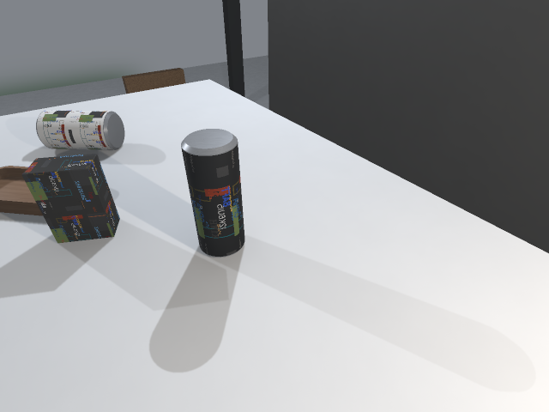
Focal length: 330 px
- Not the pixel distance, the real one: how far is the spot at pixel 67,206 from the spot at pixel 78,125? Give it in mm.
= 242
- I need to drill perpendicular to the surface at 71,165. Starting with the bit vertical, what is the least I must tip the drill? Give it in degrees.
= 0
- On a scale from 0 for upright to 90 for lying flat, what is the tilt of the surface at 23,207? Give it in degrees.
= 0
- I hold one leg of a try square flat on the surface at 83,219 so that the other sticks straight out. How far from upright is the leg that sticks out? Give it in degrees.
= 90
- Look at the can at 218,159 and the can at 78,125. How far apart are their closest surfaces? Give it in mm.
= 284
